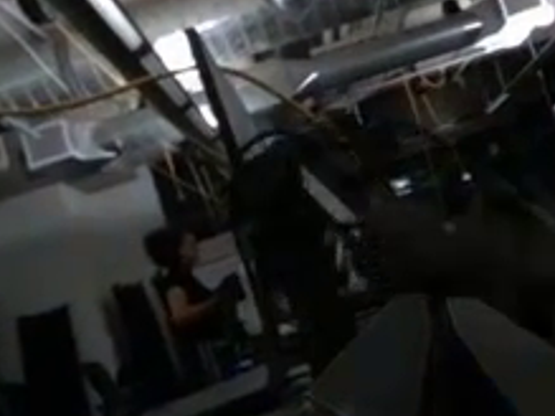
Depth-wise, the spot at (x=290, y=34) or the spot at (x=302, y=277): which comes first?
That's the spot at (x=302, y=277).
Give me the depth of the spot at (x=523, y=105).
It's about 17.4 ft away.
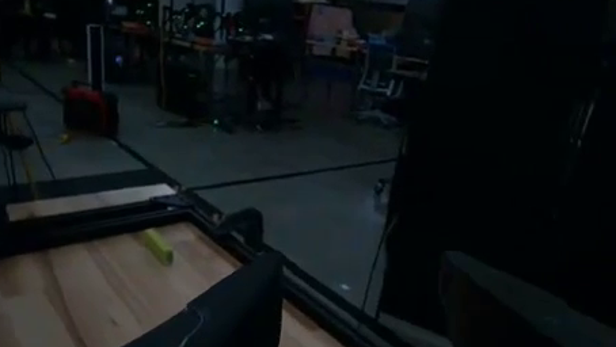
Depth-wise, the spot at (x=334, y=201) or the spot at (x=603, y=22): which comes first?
That's the spot at (x=603, y=22).
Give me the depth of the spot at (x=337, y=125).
It's about 16.5 ft away.
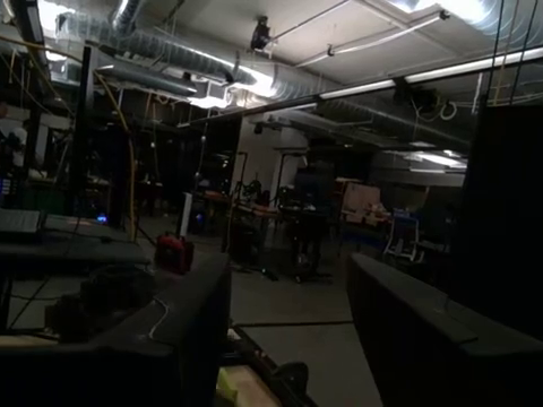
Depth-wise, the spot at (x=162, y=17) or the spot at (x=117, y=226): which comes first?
That's the spot at (x=117, y=226).
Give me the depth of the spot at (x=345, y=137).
It's about 18.4 ft away.
